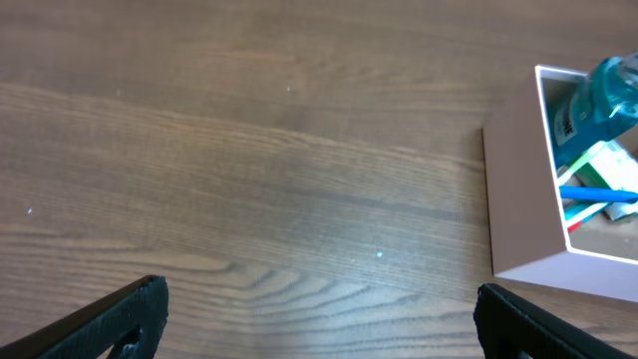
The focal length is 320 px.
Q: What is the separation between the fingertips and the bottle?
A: Roughly 300 mm
